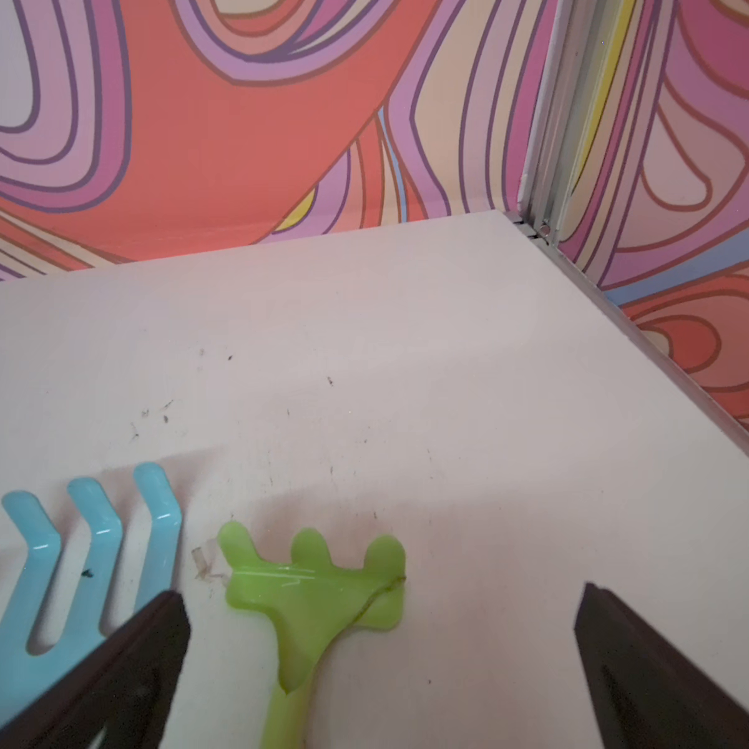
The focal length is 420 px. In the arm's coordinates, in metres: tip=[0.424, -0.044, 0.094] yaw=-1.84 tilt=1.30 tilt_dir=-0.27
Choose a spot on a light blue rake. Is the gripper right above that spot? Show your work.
Light blue rake: at (15, 677)
Where the gripper would land: (391, 708)
Gap right in the image ≈ -0.134 m
Gap up in the image ≈ 0.005 m
Image right, in the arm's axes = (cos(yaw), sin(yaw)) = (cos(-1.84), sin(-1.84)) = (-0.266, -0.964)
Image up, in the arm's axes = (-sin(yaw), cos(yaw)) = (0.964, -0.266)
Move = gap right * image right + gap up * image up = -0.134 * (-0.266, -0.964) + 0.005 * (0.964, -0.266) = (0.040, 0.128) m
New position = tip + move = (0.424, -0.044) + (0.040, 0.128) = (0.464, 0.084) m
Distance to move = sqrt(0.040^2 + 0.128^2) = 0.134 m
Lined up (within 0.02 m)? 0.134 >= 0.02, so no
